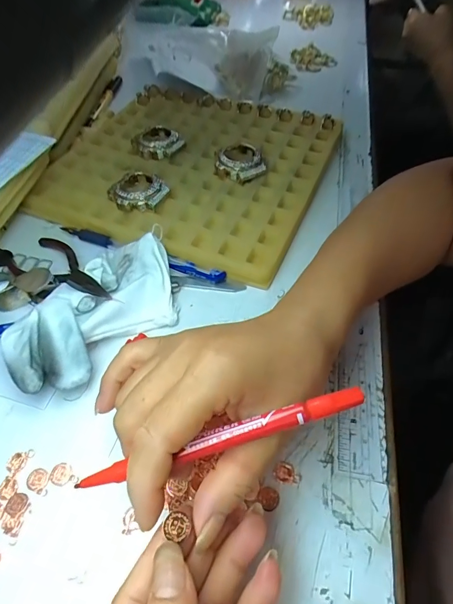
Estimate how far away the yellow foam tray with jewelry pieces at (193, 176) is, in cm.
38.9
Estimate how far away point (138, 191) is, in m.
0.342
